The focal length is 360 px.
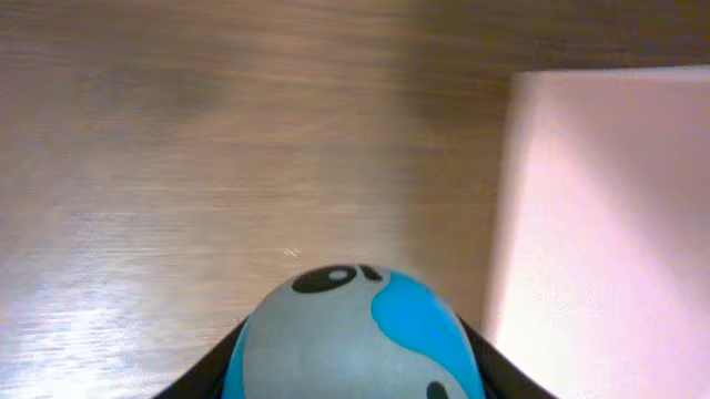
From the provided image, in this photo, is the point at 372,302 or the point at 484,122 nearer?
the point at 372,302

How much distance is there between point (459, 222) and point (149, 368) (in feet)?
0.547

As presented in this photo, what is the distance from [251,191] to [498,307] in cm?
13.9

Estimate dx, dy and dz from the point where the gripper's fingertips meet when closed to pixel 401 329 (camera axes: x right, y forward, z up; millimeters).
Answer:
(9, -28, 9)

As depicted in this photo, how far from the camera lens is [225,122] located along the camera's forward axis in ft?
0.457

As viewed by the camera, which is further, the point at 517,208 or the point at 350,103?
the point at 517,208

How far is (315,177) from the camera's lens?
152mm

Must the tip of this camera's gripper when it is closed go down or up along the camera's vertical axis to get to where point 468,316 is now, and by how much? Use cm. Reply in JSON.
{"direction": "down", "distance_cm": 2.8}

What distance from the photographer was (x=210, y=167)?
5.69 inches

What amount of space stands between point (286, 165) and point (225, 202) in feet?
0.098

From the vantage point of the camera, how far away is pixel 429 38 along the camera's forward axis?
0.139 metres

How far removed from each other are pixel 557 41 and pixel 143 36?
158mm

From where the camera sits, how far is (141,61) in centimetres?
12.8

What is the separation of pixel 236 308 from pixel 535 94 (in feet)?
0.539

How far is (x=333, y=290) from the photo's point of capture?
0.076 m

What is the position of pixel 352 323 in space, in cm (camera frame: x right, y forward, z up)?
(-0.1, 6.8, -2.3)

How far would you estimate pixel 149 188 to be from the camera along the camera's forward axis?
144 mm

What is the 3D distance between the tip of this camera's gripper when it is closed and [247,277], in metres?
0.084

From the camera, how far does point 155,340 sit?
0.170 m

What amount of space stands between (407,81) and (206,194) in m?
0.094

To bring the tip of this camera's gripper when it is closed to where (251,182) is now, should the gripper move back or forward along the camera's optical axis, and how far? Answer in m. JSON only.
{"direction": "forward", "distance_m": 0.054}

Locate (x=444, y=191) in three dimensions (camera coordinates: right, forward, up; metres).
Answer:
(0.040, 0.163, 0.004)

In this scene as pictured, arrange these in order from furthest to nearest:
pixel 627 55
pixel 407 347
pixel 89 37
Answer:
pixel 627 55, pixel 89 37, pixel 407 347

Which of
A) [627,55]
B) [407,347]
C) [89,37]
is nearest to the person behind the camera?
[407,347]

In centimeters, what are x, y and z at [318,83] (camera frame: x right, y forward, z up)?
(-1.4, 13.9, 4.5)

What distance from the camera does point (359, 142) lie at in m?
0.150

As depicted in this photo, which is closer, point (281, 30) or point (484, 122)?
point (281, 30)
